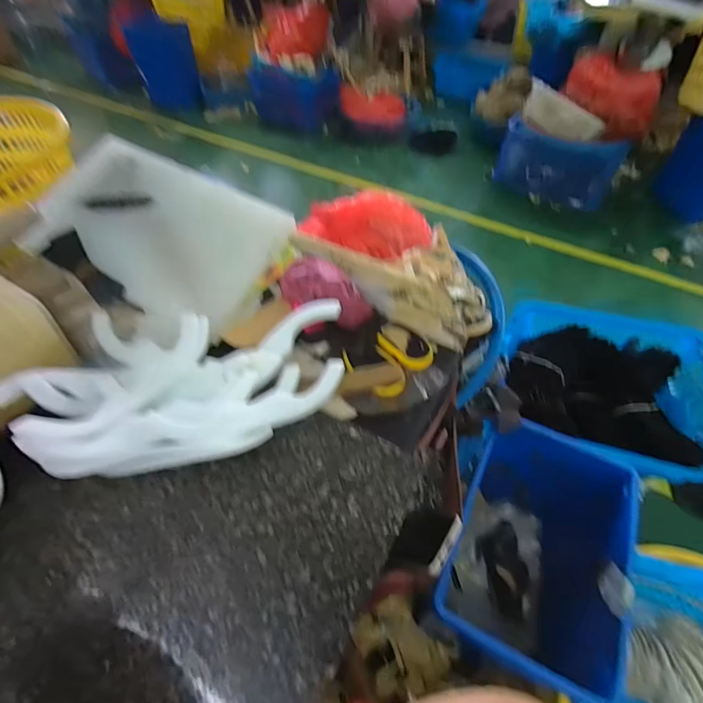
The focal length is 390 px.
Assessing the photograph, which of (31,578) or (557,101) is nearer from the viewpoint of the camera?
(31,578)

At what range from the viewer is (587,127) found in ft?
5.378

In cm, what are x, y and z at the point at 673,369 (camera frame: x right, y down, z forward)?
(90.2, 5.0, 109.5)

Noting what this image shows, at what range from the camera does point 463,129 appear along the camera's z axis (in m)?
2.215

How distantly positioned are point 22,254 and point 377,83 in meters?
2.439

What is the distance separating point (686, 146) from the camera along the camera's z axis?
1725mm

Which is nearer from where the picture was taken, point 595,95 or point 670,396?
point 670,396

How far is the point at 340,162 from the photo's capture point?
2256mm

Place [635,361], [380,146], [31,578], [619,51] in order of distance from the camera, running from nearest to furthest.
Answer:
[31,578] < [635,361] < [619,51] < [380,146]

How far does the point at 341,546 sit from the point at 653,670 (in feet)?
2.454

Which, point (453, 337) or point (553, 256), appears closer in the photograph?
point (453, 337)

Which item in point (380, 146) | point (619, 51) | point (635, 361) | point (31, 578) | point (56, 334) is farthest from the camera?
point (380, 146)

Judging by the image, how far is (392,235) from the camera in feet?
2.308

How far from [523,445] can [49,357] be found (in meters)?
0.854

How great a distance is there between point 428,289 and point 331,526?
11.50 inches

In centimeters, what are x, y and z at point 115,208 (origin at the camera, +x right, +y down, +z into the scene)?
(-30.5, -18.5, 50.5)

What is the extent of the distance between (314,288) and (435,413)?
8.36 inches

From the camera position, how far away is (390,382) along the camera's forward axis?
18.60 inches

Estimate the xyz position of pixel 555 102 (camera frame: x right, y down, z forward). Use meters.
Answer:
(0.871, -1.066, 1.671)

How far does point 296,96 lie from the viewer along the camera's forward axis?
86.22 inches

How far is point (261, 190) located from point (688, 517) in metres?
2.322

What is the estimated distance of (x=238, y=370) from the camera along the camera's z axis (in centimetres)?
41.6

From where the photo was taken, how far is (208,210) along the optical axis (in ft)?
1.703
